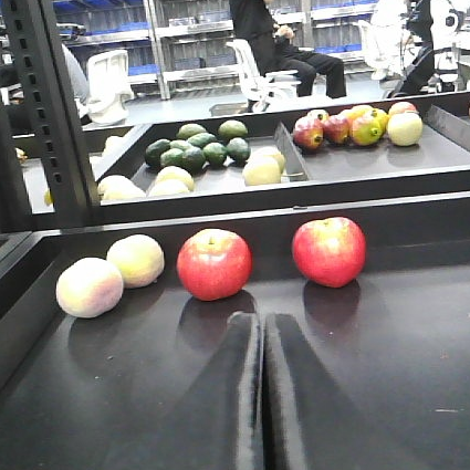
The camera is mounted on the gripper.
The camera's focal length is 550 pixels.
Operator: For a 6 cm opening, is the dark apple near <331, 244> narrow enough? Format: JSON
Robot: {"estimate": false}
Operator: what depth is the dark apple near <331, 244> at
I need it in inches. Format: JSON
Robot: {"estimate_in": 27.2}
